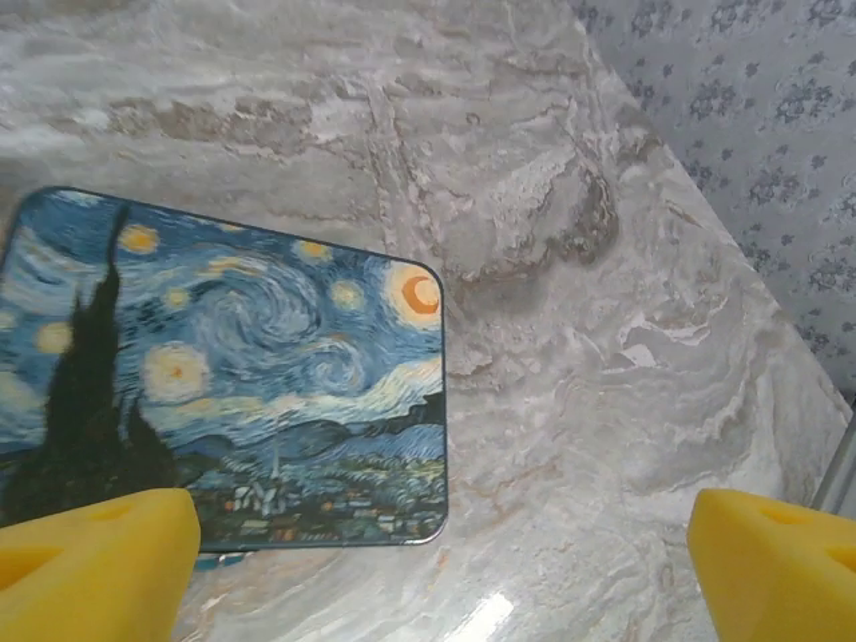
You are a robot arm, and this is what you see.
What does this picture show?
A flat rectangular item printed with a swirling night-sky painting lies on a grey marbled surface, with two yellow gripper fingers at the bottom corners and floral-patterned material at the upper right.
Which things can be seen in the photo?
A mat-like item with a painting print, a marbled surface, floral-patterned material, yellow gripper fingers
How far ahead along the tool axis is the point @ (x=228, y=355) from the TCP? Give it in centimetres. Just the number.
10.8
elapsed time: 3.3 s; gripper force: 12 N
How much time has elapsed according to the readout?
The elapsed time is 3.3 s.
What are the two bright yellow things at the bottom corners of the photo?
The gripper's fingers
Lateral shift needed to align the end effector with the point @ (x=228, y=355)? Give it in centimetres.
left: 8.3
